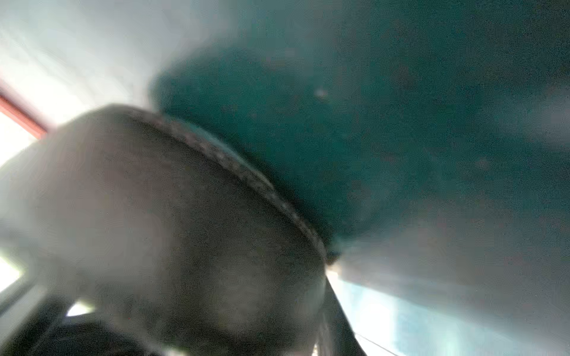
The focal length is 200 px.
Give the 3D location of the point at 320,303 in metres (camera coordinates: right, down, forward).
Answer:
(0.013, 0.044, 0.074)

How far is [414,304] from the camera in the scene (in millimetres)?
85

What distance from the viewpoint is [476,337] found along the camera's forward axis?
0.079 metres

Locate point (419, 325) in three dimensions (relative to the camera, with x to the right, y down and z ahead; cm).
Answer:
(6.6, 6.9, 9.8)

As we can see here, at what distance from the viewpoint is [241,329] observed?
0.198 ft

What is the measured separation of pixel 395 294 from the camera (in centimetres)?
8.7

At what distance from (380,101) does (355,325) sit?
0.190 meters

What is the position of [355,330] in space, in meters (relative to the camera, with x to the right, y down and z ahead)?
(0.063, 0.132, 0.182)

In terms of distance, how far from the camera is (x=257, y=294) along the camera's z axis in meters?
0.062

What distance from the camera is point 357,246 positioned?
75 mm

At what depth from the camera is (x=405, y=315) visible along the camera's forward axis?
9.8cm

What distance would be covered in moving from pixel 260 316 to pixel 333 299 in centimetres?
3.1

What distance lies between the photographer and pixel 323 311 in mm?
74

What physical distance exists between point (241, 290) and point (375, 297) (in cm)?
7.6

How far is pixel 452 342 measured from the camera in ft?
0.305
